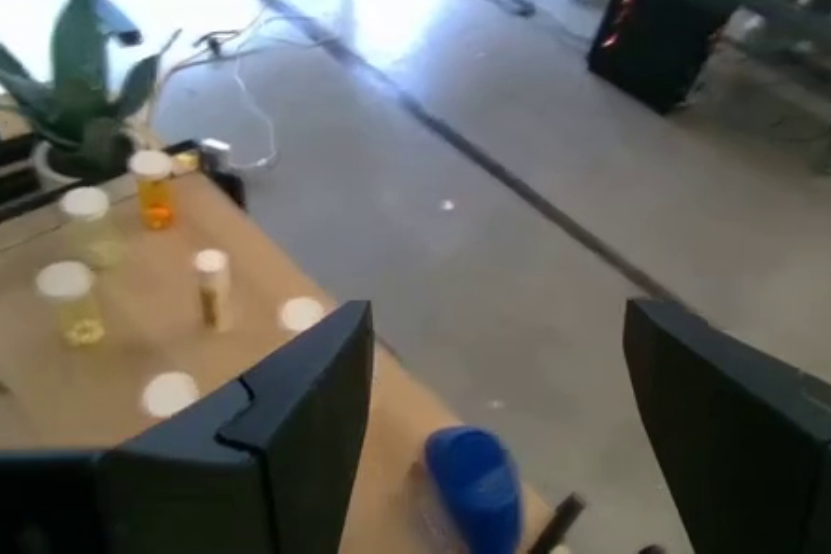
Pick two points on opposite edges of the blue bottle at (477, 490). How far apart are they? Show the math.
Physical size ≈ 3.8 cm
Edge pixels: (445, 505), (516, 473)
Apparent size = √((516 - 445)² + (505 - 473)²) = 78 px
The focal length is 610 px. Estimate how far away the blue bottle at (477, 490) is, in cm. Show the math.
Distance = focal length · physical size / apparent size = 610 · 3.8 / 78 = 29.7 cm
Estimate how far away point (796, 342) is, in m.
1.939
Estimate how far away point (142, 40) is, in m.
2.336
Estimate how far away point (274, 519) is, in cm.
6.1
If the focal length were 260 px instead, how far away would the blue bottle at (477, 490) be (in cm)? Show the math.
Distance = focal length · physical size / apparent size = 260 · 3.8 / 78 = 12.7 cm
